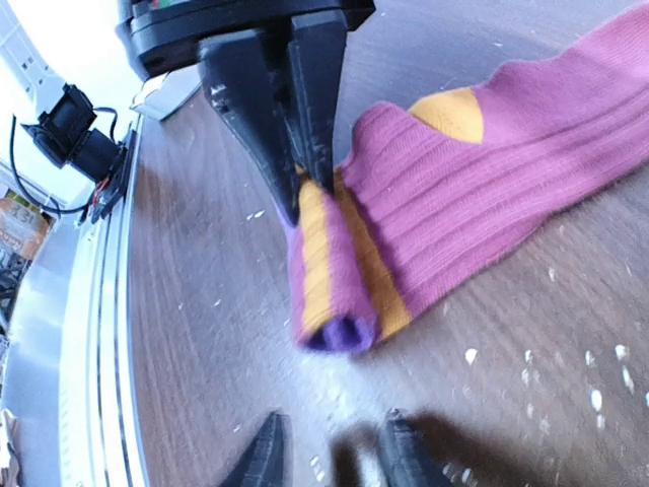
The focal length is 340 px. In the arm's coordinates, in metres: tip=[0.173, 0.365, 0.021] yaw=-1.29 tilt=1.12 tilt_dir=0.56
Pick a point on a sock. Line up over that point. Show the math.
Sock: pixel (444, 185)
Spot straight below the gripper: (354, 428)
Offset right in the picture: about 0.046 m
Offset up in the picture: about 0.077 m
Picture right, in the arm's axes = (cos(yaw), sin(yaw)) = (cos(-1.29), sin(-1.29)) = (0.277, -0.961)
Picture up, in the arm's axes = (-sin(yaw), cos(yaw)) = (0.961, 0.277)
Move = offset right * picture right + offset up * picture up = 0.046 * (0.277, -0.961) + 0.077 * (0.961, 0.277) = (0.087, -0.023) m
Goal = tip + move = (0.173, 0.365) + (0.087, -0.023) = (0.260, 0.342) m
Distance to move = sqrt(0.087^2 + (-0.023)^2) = 0.090 m
Already lined up (within 0.02 m)? 0.090 >= 0.02, so no
